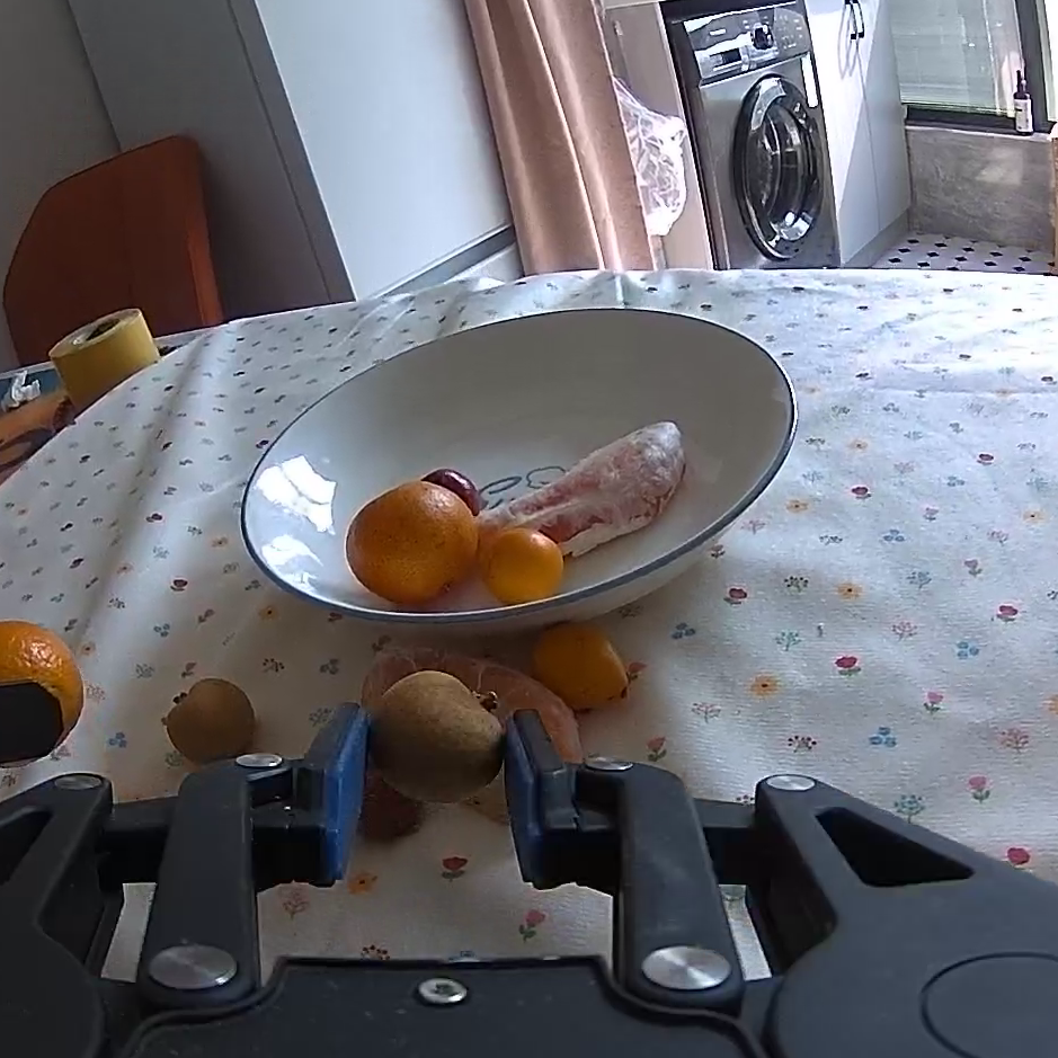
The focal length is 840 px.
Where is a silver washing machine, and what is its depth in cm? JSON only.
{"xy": [745, 67], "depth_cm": 152.1}
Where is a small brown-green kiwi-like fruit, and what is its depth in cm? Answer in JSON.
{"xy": [213, 717], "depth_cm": 24.9}
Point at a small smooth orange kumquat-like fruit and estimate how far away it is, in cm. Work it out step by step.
Pixel: (519, 559)
Edges: (479, 566), (563, 566)
Span in pixels = 563 - 479 = 84 px
Actual span ~ 2.7 cm
Distance = focal length * actual span / span in pixels = 840 * 2.7 / 84 = 27.0 cm
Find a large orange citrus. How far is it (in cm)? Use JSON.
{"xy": [7, 651], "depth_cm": 18.5}
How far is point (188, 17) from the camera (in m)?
0.967
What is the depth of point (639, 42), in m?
1.375
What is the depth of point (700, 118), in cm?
146.7
